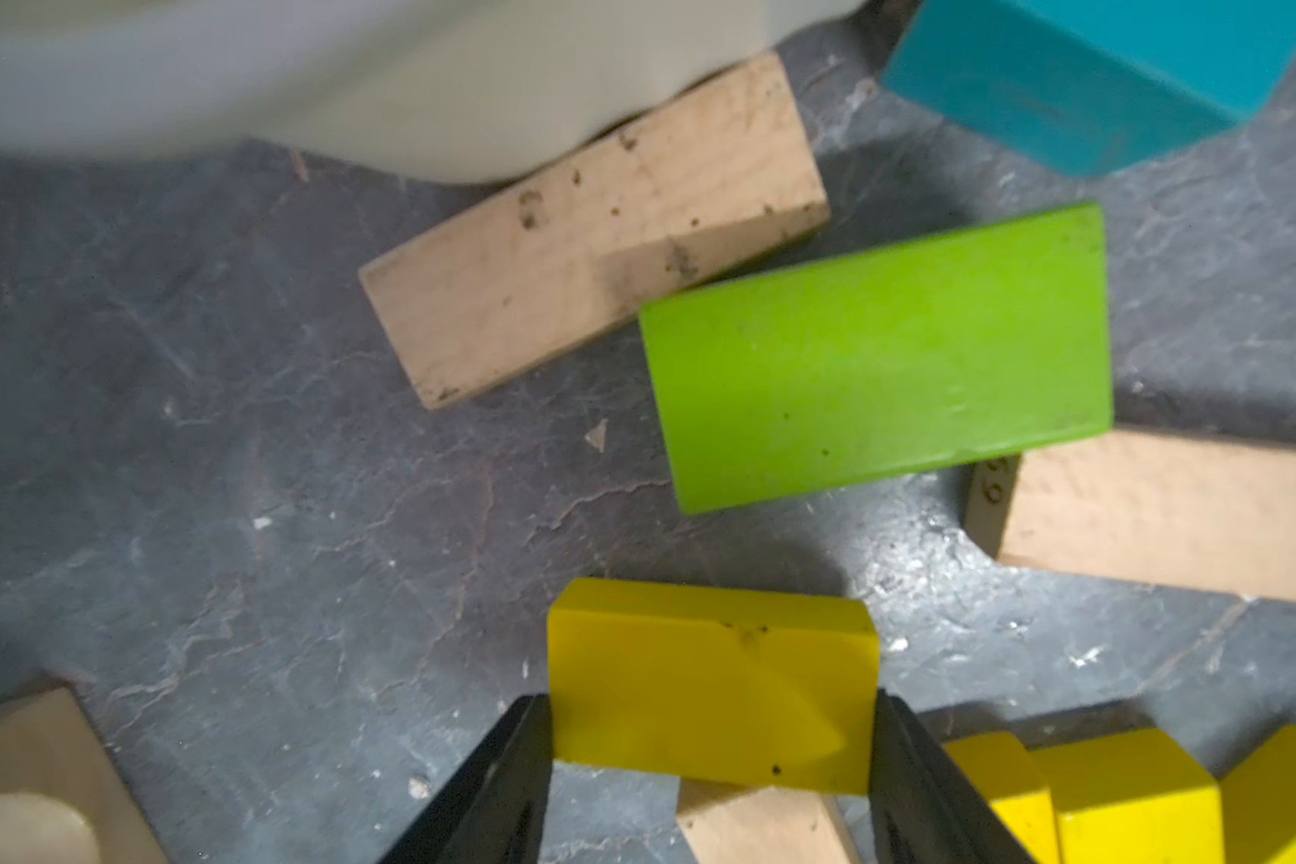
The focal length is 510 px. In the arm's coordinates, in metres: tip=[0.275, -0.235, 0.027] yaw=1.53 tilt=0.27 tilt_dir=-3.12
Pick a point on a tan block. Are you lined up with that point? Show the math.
Tan block: at (765, 840)
Where the gripper would land: (703, 727)
Error right in the picture ≈ 0.012 m
Error up in the picture ≈ -0.025 m
Picture right, in the arm's axes = (cos(yaw), sin(yaw)) = (cos(1.53), sin(1.53)) = (0.041, 0.999)
Picture up, in the arm's axes = (-sin(yaw), cos(yaw)) = (-0.999, 0.041)
Move = error right × picture right + error up × picture up = 0.012 × (0.041, 0.999) + (-0.025) × (-0.999, 0.041) = (0.025, 0.011) m
New position = tip + move = (0.275, -0.235) + (0.025, 0.011) = (0.300, -0.224) m
Length of the move = √(0.025² + 0.011²) = 0.027 m
Lined up (within 0.02 m)? 0.027 ≥ 0.02, so no
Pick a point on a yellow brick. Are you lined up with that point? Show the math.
Yellow brick: at (713, 669)
Where the gripper would land: (703, 727)
Error right in the picture ≈ 0.002 m
Error up in the picture ≈ 0.015 m
Picture right, in the arm's axes = (cos(yaw), sin(yaw)) = (cos(1.53), sin(1.53)) = (0.041, 0.999)
Picture up, in the arm's axes = (-sin(yaw), cos(yaw)) = (-0.999, 0.041)
Move = error right × picture right + error up × picture up = 0.002 × (0.041, 0.999) + 0.015 × (-0.999, 0.041) = (-0.015, 0.003) m
New position = tip + move = (0.275, -0.235) + (-0.015, 0.003) = (0.260, -0.232) m
Length of the move = √((-0.015)² + 0.003²) = 0.015 m
Lined up (within 0.02 m)? 0.015 < 0.02, so yes
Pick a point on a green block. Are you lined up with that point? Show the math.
Green block: at (873, 355)
Where the gripper would land: (703, 727)
Error right in the picture ≈ 0.023 m
Error up in the picture ≈ 0.065 m
Picture right, in the arm's axes = (cos(yaw), sin(yaw)) = (cos(1.53), sin(1.53)) = (0.041, 0.999)
Picture up, in the arm's axes = (-sin(yaw), cos(yaw)) = (-0.999, 0.041)
Move = error right × picture right + error up × picture up = 0.023 × (0.041, 0.999) + 0.065 × (-0.999, 0.041) = (-0.064, 0.026) m
New position = tip + move = (0.275, -0.235) + (-0.064, 0.026) = (0.211, -0.209) m
Length of the move = √((-0.064)² + 0.026²) = 0.069 m
Lined up (within 0.02 m)? 0.069 ≥ 0.02, so no
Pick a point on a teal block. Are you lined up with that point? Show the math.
Teal block: at (1070, 78)
Where the gripper would land: (703, 727)
Error right in the picture ≈ 0.048 m
Error up in the picture ≈ 0.098 m
Picture right, in the arm's axes = (cos(yaw), sin(yaw)) = (cos(1.53), sin(1.53)) = (0.041, 0.999)
Picture up, in the arm's axes = (-sin(yaw), cos(yaw)) = (-0.999, 0.041)
Move = error right × picture right + error up × picture up = 0.048 × (0.041, 0.999) + 0.098 × (-0.999, 0.041) = (-0.096, 0.052) m
New position = tip + move = (0.275, -0.235) + (-0.096, 0.052) = (0.179, -0.183) m
Length of the move = √((-0.096)² + 0.052²) = 0.109 m
Lined up (within 0.02 m)? 0.109 ≥ 0.02, so no
